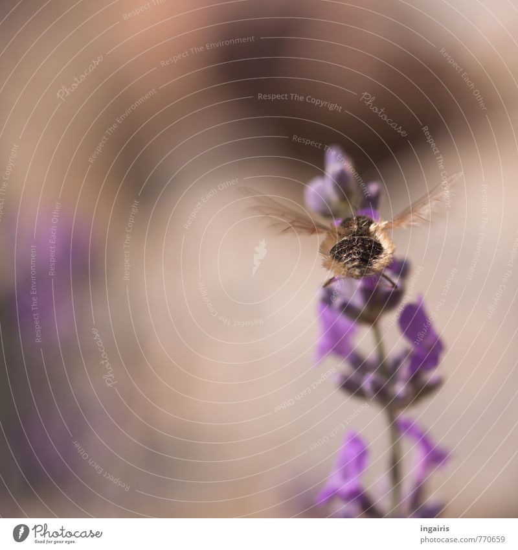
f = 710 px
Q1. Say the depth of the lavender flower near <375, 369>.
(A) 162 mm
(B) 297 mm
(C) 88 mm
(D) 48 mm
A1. C

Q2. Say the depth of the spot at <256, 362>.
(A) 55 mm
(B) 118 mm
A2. B

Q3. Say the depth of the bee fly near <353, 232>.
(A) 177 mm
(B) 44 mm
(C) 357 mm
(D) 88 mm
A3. D

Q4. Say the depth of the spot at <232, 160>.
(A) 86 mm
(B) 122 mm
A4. B

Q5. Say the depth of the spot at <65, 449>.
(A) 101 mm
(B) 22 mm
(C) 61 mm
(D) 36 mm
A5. A

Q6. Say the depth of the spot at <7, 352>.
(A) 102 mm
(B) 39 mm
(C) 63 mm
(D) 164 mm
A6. A

